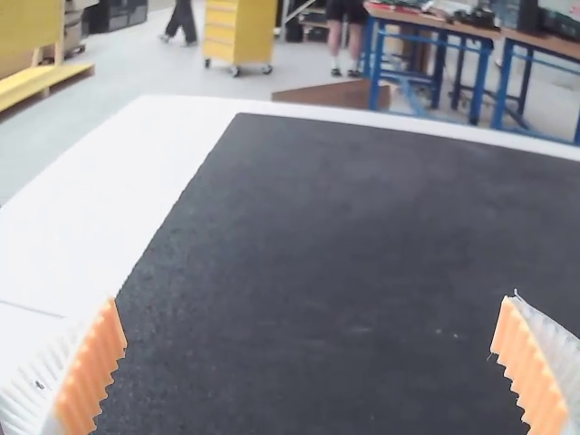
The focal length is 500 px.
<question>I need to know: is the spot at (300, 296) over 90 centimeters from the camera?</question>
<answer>nope</answer>
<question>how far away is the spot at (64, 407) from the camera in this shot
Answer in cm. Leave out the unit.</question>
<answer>8.7</answer>
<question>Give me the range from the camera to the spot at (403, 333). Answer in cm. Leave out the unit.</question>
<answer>41.8</answer>
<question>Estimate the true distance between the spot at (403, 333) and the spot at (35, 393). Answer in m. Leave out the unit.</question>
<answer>0.365</answer>
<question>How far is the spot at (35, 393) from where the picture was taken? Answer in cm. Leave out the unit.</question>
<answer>8.5</answer>
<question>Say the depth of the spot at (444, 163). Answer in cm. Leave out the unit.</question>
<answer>81.4</answer>
